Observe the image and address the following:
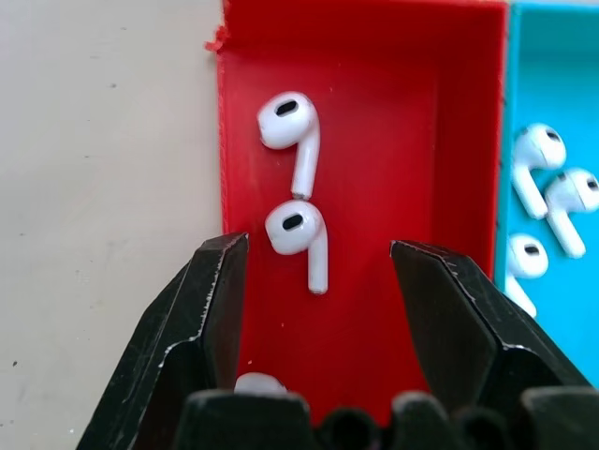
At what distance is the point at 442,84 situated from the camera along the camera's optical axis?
0.115m

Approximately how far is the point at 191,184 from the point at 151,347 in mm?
64

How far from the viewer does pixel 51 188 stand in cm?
11.1

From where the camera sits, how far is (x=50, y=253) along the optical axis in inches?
4.42

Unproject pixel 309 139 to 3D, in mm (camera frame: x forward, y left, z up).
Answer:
(110, -4, 25)

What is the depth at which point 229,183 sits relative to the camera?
115 millimetres

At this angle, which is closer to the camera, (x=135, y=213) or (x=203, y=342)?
(x=203, y=342)

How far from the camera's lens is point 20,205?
11.0 centimetres

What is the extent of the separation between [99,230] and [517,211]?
13.9 cm

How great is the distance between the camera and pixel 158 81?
112 millimetres

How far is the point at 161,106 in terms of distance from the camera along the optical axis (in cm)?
11.3

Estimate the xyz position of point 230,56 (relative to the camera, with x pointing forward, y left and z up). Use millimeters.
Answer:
(110, 19, 49)

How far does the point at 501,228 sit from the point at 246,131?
75 mm

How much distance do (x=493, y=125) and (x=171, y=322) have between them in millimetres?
86

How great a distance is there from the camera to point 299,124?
4.19 inches

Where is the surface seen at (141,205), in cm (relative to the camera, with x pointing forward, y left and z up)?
(11.4, 4.7, 0.5)

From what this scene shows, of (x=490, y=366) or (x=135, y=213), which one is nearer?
(x=490, y=366)

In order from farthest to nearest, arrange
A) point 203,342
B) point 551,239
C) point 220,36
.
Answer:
point 551,239
point 220,36
point 203,342

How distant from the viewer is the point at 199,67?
0.113m

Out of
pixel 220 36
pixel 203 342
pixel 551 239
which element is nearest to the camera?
pixel 203 342

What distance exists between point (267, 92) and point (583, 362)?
0.151 meters

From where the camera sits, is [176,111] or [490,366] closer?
[490,366]

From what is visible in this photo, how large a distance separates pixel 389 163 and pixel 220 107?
0.182 ft
